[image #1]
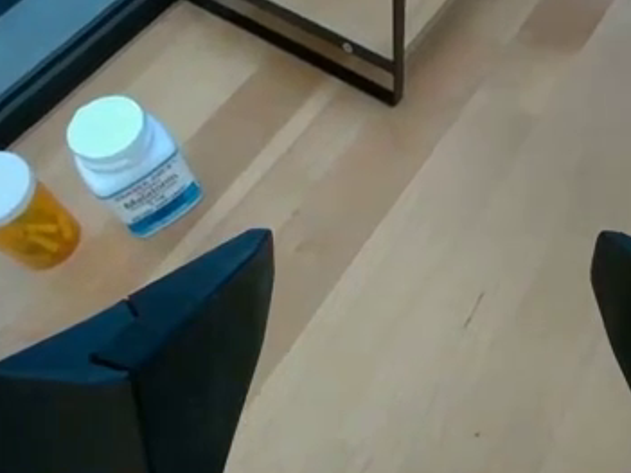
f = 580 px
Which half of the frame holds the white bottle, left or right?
Left
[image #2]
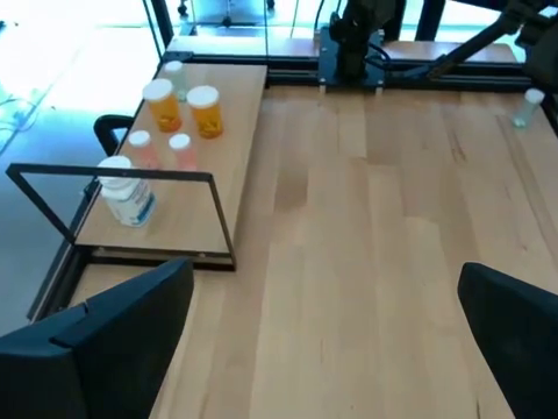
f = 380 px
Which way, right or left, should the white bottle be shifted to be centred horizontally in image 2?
Right
